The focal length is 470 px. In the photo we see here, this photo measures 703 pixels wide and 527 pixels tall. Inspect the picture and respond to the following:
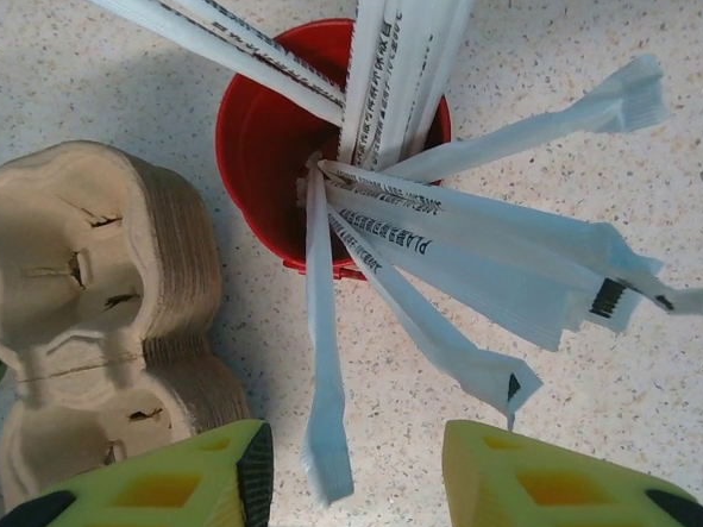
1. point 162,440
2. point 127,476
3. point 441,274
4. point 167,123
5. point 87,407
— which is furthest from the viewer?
point 167,123

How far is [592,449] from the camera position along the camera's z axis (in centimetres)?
26.3

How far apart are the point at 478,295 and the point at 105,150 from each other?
0.189 meters

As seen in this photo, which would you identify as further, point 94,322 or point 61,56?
point 61,56

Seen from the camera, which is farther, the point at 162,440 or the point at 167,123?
the point at 167,123

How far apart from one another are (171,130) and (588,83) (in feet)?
0.883

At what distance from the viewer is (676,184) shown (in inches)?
10.41

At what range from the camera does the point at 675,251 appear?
262 millimetres

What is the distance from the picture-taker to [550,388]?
0.269 metres

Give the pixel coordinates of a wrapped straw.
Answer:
[322, 337]

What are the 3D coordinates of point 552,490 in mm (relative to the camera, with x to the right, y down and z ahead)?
(30, 34, 69)

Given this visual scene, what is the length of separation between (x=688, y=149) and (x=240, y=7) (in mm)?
294

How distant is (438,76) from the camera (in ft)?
0.532

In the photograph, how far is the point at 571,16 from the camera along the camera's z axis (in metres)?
0.280

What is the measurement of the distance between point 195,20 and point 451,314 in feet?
0.664

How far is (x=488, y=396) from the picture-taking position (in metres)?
0.092

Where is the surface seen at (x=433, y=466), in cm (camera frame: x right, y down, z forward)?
(4.9, 12.3, 27.8)

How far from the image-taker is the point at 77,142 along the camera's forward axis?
0.218 meters
